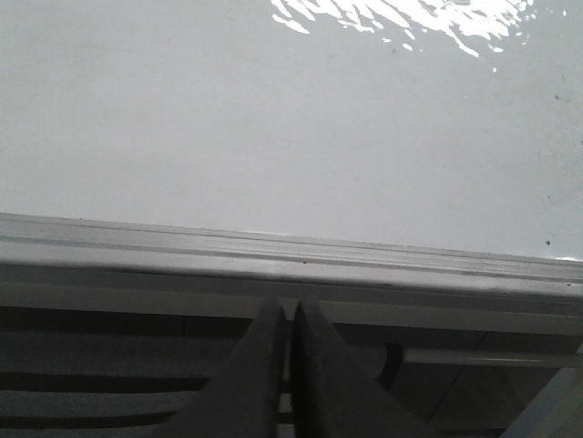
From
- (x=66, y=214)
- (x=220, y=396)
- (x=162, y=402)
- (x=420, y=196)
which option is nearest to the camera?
(x=220, y=396)

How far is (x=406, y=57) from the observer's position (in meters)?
0.218

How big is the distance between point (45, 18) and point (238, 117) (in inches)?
3.48

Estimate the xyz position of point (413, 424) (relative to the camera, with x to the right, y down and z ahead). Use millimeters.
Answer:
(17, 31, 64)

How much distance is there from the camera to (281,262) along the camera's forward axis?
19.9 centimetres

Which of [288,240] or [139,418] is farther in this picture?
[139,418]

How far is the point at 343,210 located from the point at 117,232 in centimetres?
10.0

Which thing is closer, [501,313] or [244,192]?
[244,192]

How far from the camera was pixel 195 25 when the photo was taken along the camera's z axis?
200 mm

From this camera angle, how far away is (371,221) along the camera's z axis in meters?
0.212

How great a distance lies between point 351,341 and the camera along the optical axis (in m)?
0.291

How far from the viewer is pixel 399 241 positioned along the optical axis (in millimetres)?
214

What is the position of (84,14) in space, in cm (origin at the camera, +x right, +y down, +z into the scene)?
(-8.8, -7.9, 19.2)

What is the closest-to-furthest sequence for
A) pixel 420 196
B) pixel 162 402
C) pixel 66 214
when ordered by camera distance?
1. pixel 66 214
2. pixel 420 196
3. pixel 162 402

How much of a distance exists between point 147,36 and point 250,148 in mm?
65

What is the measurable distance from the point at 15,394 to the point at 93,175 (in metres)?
0.195

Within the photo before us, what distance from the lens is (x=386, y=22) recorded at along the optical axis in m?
0.217

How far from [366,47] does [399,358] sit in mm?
210

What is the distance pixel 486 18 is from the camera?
0.227 metres

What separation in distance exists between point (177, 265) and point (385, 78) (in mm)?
129

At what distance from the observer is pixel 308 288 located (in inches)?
8.05

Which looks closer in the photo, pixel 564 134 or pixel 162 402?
pixel 564 134

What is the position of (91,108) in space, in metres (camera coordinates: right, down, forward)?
(-0.085, -0.039, 0.191)
